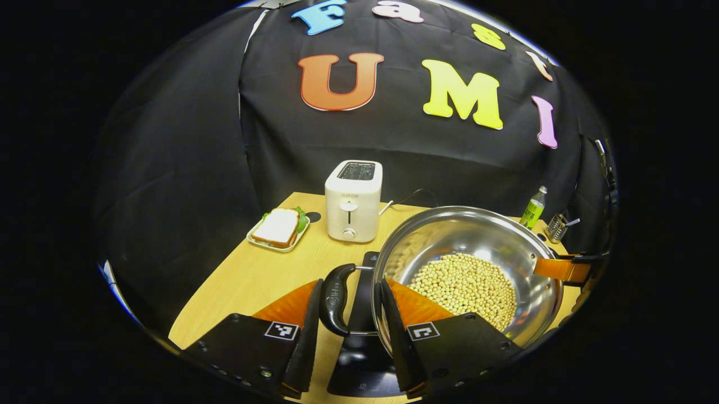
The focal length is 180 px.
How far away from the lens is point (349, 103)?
520 millimetres

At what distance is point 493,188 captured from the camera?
23.15 inches

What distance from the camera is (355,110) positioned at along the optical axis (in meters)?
0.531

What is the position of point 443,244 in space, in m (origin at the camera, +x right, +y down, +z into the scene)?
(0.118, 0.062, 0.219)

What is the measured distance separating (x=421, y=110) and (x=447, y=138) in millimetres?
147

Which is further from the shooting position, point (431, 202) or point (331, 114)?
point (431, 202)

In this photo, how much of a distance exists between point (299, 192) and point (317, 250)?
1.188ft

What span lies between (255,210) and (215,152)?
0.346m

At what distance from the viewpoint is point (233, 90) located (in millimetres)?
436

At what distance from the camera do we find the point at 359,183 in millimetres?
363

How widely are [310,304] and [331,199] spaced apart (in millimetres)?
279

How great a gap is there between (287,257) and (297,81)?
25.44 inches

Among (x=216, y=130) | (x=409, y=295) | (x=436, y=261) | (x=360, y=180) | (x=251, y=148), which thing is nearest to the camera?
(x=409, y=295)

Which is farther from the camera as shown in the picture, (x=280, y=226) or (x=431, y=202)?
(x=431, y=202)

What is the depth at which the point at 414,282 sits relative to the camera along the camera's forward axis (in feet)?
0.611

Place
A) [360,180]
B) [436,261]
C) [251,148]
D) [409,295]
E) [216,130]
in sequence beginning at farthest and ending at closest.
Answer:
1. [251,148]
2. [216,130]
3. [360,180]
4. [436,261]
5. [409,295]

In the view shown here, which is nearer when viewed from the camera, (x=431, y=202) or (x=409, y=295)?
(x=409, y=295)

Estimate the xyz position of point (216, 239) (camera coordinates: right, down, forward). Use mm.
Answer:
(-573, 162, 555)

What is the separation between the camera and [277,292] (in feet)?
0.881

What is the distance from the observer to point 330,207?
373 millimetres

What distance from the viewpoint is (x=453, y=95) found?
1.503ft

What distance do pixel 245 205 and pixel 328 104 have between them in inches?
22.23

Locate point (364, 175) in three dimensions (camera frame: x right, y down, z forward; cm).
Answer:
(1.7, -7.4, 40.8)
